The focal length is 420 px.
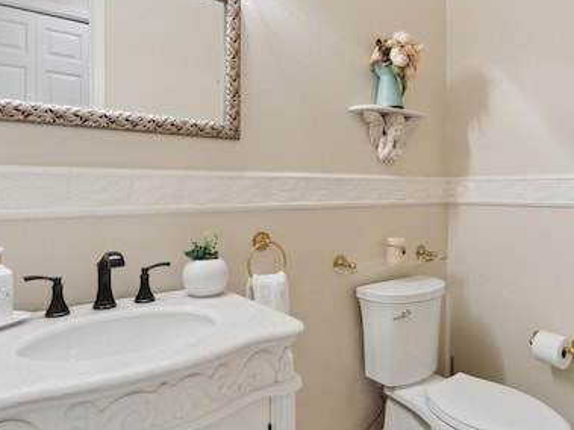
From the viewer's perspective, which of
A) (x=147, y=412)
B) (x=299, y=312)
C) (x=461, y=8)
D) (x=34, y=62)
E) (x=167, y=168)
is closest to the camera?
(x=147, y=412)

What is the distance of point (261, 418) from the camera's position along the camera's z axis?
901 millimetres

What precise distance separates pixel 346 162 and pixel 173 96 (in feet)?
2.30

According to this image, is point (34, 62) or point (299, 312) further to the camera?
point (299, 312)

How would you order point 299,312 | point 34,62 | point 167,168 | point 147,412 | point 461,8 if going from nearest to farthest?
point 147,412 < point 34,62 < point 167,168 < point 299,312 < point 461,8

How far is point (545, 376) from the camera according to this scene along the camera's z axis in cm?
164

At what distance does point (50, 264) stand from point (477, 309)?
5.52 feet

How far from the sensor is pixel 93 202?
45.2 inches

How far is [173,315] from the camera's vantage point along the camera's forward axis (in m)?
1.11

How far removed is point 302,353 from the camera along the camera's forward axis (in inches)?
61.2

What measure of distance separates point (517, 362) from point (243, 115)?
152 cm

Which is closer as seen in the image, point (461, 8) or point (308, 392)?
point (308, 392)

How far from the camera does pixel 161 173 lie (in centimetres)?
124

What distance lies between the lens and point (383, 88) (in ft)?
5.38

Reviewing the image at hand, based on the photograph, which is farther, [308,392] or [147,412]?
[308,392]

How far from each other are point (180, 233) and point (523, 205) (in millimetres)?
1379

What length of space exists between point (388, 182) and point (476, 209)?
476mm

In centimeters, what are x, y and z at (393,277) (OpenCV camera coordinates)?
(47, 27, 181)

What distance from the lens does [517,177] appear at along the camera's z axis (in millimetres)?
1695

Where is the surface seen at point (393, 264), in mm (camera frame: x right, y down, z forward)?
(451, 204, 1735)

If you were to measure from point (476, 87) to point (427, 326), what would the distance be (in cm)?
111

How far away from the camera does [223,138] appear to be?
1336mm

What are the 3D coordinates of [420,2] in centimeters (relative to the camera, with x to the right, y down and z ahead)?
(63, -100, 184)
